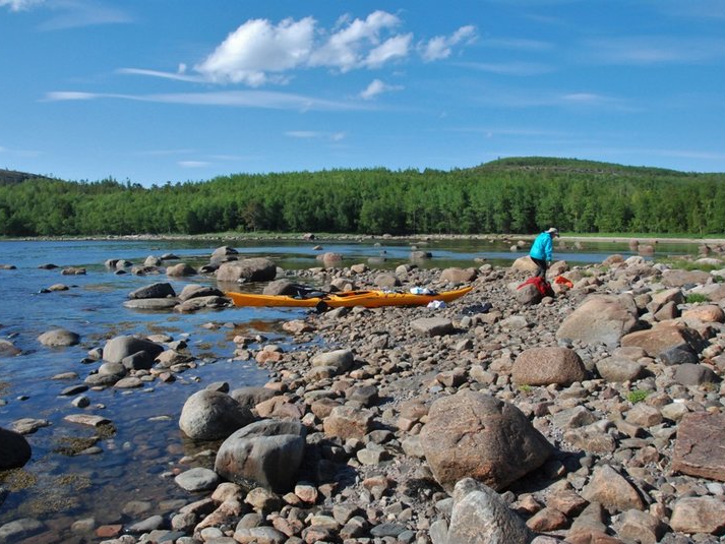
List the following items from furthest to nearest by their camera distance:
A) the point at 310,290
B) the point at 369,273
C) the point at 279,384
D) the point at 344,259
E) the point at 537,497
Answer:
the point at 344,259 → the point at 369,273 → the point at 310,290 → the point at 279,384 → the point at 537,497

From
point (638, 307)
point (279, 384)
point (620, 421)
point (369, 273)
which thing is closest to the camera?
point (620, 421)

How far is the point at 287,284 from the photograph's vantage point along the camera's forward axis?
89.6 ft

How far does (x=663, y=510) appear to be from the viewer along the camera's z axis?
6095 millimetres

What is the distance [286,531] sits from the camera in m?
6.63

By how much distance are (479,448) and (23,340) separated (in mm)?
15875

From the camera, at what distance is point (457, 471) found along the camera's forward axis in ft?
23.0

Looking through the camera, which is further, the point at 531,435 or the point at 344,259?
the point at 344,259

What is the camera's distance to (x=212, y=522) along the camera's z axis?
6916 millimetres

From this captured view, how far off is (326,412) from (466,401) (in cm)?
313

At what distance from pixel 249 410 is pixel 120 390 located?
3349mm

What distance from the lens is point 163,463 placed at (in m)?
8.77

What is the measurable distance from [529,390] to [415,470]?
289 centimetres

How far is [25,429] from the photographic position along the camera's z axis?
10.0 m

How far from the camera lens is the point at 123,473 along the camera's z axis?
8.44 meters

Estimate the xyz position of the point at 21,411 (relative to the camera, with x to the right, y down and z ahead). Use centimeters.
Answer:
(-622, 254, 1120)

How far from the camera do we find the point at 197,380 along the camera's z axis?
13.1 metres

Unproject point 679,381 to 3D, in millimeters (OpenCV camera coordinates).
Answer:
(4677, 1621, 9302)

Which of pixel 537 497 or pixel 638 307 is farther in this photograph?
pixel 638 307

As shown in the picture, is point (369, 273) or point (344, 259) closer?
point (369, 273)

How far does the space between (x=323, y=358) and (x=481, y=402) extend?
19.8 ft

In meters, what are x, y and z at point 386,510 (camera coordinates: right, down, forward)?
(0.27, 2.62, 6.83)

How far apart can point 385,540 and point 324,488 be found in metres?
1.43
